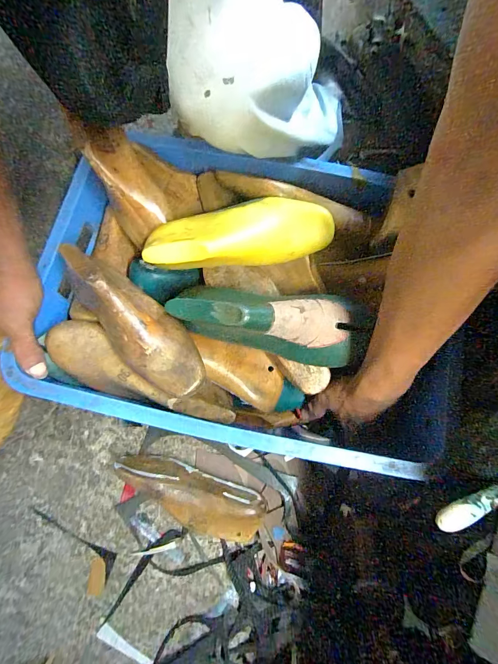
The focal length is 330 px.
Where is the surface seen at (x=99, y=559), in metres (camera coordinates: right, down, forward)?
(-0.252, 0.383, 0.553)

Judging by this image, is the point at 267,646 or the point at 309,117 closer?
the point at 309,117

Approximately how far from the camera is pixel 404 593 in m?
0.508

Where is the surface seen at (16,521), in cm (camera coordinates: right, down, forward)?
(-40.3, 32.7, 56.7)

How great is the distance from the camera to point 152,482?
0.511 metres

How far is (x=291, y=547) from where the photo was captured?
546mm

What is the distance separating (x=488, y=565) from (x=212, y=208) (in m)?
0.653

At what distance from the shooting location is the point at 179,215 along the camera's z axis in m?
0.442

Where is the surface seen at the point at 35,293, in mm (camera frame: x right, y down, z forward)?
(-243, -43, 374)

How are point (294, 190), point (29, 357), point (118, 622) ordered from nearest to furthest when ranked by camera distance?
point (29, 357) → point (294, 190) → point (118, 622)

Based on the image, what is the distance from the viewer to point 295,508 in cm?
56.2

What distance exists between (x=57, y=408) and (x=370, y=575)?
0.616 metres

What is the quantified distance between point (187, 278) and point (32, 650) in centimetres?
63.3

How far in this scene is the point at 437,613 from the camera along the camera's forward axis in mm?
490

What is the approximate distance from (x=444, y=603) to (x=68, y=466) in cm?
64.6

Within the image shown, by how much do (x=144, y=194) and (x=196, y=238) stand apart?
0.360ft

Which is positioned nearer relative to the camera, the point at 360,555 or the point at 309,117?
the point at 309,117

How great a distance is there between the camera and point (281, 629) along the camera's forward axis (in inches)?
20.09

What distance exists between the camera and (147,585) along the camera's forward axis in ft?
1.785

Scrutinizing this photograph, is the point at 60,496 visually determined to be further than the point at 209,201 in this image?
Yes

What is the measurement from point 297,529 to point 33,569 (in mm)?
449

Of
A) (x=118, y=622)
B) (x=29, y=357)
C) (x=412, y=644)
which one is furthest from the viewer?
(x=118, y=622)

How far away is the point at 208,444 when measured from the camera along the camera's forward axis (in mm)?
604
